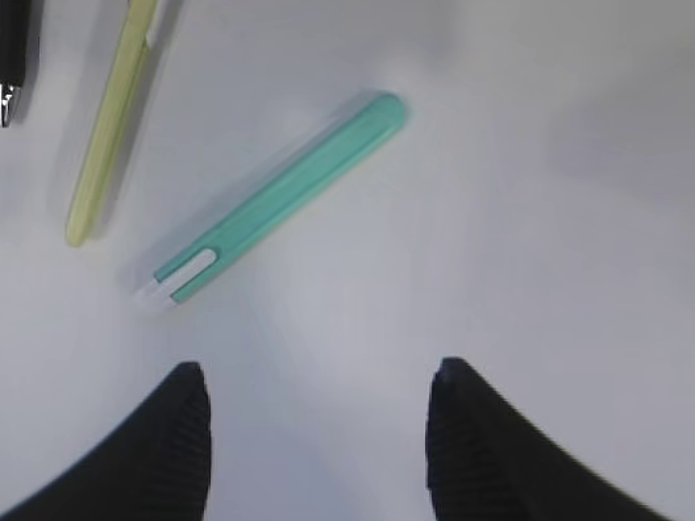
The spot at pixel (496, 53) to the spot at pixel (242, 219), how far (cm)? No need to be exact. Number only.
12
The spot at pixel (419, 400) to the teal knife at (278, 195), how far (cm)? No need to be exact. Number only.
11
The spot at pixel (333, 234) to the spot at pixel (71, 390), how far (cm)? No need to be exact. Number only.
13
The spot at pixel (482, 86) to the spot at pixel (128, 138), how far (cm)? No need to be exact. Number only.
14
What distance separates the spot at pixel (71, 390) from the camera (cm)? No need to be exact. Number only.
27
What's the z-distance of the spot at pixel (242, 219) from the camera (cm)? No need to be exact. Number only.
25
